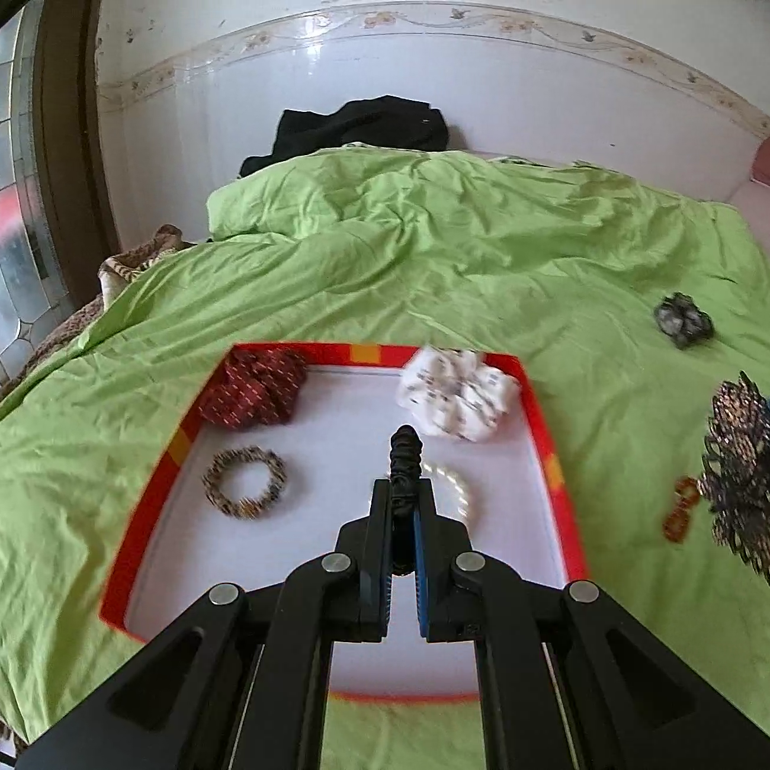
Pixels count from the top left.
(1) If a robot that mixes up left and right were told to grab the one on the left in this view, which of the white scrunchie @ x=460, y=397 or the dark red scrunchie @ x=259, y=383 would it grab?
Solution: the white scrunchie
(2) Rotate the picture 270 degrees clockwise. Does the dark red scrunchie @ x=259, y=383 end up above or below the white scrunchie @ x=460, y=397?
Solution: below
